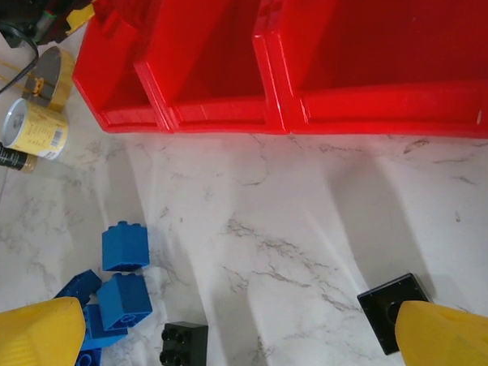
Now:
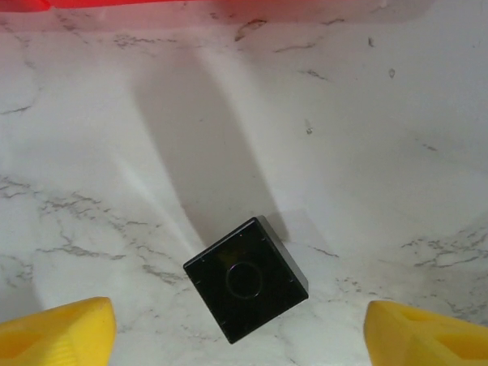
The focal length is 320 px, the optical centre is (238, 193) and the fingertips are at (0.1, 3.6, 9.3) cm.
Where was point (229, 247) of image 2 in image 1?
[391, 290]
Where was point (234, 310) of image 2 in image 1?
[390, 332]
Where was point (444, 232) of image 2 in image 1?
out of view
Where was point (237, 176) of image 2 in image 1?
[397, 244]
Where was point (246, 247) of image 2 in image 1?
[403, 292]
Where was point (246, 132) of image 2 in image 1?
[408, 215]
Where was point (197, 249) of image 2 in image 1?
[362, 289]
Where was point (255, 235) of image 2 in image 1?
[410, 285]
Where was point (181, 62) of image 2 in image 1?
[363, 164]
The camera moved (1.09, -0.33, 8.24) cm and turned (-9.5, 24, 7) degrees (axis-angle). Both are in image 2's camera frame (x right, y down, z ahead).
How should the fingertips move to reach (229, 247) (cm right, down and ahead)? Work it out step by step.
Match in image 1: (391, 290)
Lens distortion: small
Without the rotation = (391, 290) rotated by (9.5, -24, -7) degrees = (251, 218)
Disparity in y = 218 − 247 = -29 px
Pixels from centre = 218 − 193 = 25 px
Depth = (focal length × move down − pixels from centre × move ahead) ÷ disparity = (320 × (-0.33) − 25 × 8.24) ÷ (-29) = (-105.6 − 206) ÷ (-29) = -311.6 ÷ (-29) = 10.7 cm
Right of the camera = (x − centre x) × depth ÷ focal length = (229 − 238) × 10.7 ÷ 320 = -0.3 cm
Down from the camera = (y − centre y) × depth ÷ focal length = (247 − 193) × 10.7 ÷ 320 = 1.8 cm
From the fingertips = (right, down, depth) − fingertips = (-0.3, 1.8, 10.7) − (0.1, 3.6, 9.3) = (-0.4, -1.8, 1.4) cm
Between the fingers? no
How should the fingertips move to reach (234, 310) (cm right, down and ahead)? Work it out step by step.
Match in image 1: (390, 332)
Lens distortion: small
Without the rotation = (390, 332) rotated by (9.5, -24, -7) degrees = (253, 253)
Disparity in y = 253 − 310 = -57 px
Pixels from centre = 253 − 193 = 60 px
Depth = (focal length × move down − pixels from centre × move ahead) ÷ disparity = (320 × (-0.33) − 60 × 8.24) ÷ (-57) = (-105.6 − 494.4) ÷ (-57) = -600 ÷ (-57) = 10.5 cm
Right of the camera = (x − centre x) × depth ÷ focal length = (234 − 238) × 10.5 ÷ 320 = -0.1 cm
Down from the camera = (y − centre y) × depth ÷ focal length = (310 − 193) × 10.5 ÷ 320 = 3.8 cm
From the fingertips = (right, down, depth) − fingertips = (-0.1, 3.8, 10.5) − (0.1, 3.6, 9.3) = (-0.2, 0.2, 1.2) cm
Between the fingers? maybe
